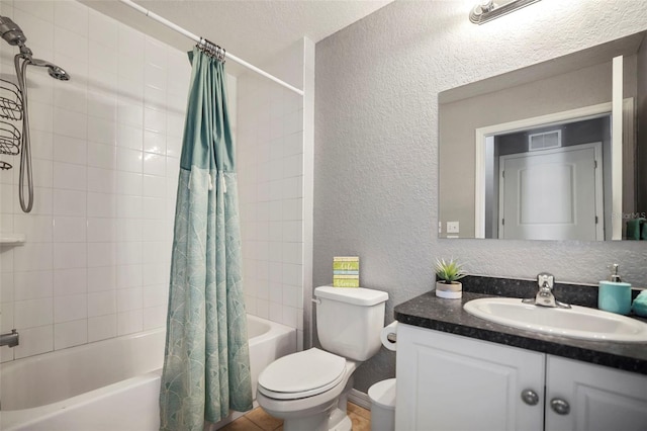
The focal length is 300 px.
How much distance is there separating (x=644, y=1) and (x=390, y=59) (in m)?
1.04

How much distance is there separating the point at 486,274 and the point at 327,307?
86 centimetres

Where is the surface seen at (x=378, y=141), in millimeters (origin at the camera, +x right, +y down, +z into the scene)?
(335, -451, 1804)

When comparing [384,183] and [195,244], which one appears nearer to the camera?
[195,244]

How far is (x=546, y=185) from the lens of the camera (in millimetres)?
1287

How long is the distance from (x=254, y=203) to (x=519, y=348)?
6.43 ft

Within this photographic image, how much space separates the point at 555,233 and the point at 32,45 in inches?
110

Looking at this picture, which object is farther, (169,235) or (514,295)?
(169,235)

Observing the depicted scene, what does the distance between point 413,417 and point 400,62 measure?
1.74m

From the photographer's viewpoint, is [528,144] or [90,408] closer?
[90,408]

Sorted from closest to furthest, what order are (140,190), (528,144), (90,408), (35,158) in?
(90,408)
(528,144)
(35,158)
(140,190)

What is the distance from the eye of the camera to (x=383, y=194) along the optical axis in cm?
177

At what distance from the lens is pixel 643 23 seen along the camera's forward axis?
3.67 ft

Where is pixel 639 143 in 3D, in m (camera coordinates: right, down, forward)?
(1.18, -0.27, 1.11)

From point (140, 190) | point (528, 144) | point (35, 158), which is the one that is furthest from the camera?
point (140, 190)

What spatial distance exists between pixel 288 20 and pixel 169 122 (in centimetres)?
111

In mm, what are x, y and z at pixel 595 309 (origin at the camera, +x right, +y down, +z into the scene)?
(1028, 353, 1121)

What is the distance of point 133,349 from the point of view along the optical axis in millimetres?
1925

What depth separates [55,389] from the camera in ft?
5.19

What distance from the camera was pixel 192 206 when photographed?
54.2 inches

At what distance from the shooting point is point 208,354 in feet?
4.62

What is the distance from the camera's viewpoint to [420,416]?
104cm

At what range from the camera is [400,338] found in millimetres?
1094
